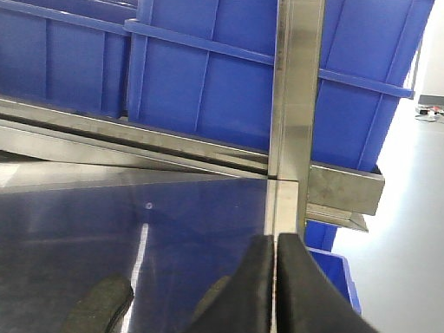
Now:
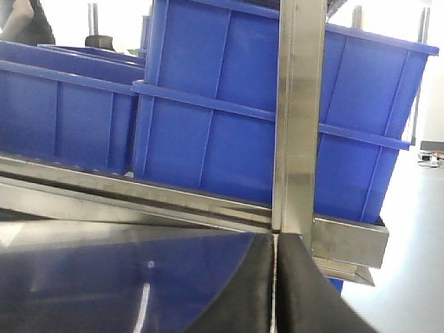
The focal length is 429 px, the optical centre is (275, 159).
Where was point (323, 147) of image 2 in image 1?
[322, 93]
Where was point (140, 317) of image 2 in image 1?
[136, 255]
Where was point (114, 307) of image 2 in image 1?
[111, 245]
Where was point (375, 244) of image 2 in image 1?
[371, 191]
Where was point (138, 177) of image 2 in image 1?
[132, 120]
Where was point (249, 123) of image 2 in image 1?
[246, 67]
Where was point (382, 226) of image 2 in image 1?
[379, 174]
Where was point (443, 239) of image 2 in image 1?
[436, 192]
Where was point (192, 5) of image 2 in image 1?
out of view
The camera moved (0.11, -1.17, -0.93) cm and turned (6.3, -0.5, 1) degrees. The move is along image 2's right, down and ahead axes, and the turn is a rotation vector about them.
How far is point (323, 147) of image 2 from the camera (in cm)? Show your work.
Same point in image 1: (322, 93)
Lens distortion: small
Corrected for the turn = (322, 93) rotated by (-6.3, 0.5, -1) degrees = (325, 140)
Disparity in y = 140 - 147 = -7 px, too small to triangulate
Depth: about 72.8 cm
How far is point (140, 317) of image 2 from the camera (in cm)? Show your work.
Same point in image 1: (136, 255)
Lens distortion: small
Corrected for the turn = (136, 255) rotated by (-6.3, 0.5, -1) degrees = (138, 308)
Disparity in y = 308 - 317 = -9 px, too small to triangulate
Depth: about 43.9 cm
